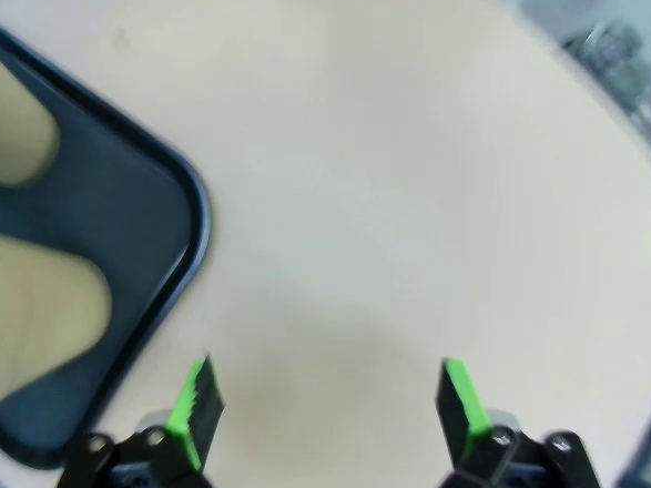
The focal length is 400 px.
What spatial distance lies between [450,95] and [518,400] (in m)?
0.233

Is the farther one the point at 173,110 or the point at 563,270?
the point at 563,270

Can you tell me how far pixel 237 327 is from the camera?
0.243m

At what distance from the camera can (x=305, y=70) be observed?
266mm

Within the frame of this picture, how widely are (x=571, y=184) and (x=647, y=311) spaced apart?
14.6 cm

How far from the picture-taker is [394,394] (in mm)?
250

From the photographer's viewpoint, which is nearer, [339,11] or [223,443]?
[223,443]

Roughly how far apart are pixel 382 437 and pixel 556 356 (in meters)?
0.148

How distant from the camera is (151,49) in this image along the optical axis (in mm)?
254

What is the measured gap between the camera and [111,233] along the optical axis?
0.235 m

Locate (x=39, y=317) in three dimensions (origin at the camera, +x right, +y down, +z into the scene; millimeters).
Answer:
(-124, 31, 141)

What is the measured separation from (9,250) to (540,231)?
33.0 cm

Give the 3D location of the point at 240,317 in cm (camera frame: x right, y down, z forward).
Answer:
(-5.3, 4.6, 24.4)

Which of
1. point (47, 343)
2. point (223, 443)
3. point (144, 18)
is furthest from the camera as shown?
point (144, 18)

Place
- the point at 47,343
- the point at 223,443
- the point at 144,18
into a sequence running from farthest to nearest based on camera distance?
the point at 144,18 > the point at 223,443 > the point at 47,343

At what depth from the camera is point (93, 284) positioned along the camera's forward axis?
8.47 inches

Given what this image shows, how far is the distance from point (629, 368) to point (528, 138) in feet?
0.739

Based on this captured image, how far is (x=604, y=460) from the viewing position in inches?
10.42

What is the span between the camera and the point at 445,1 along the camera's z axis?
0.951 feet

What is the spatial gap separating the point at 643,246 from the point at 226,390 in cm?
37.3

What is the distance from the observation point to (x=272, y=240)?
0.251 m

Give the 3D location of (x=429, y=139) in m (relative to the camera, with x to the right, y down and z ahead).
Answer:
(0.073, -0.074, 0.271)

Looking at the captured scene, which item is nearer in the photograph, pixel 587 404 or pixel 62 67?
pixel 62 67
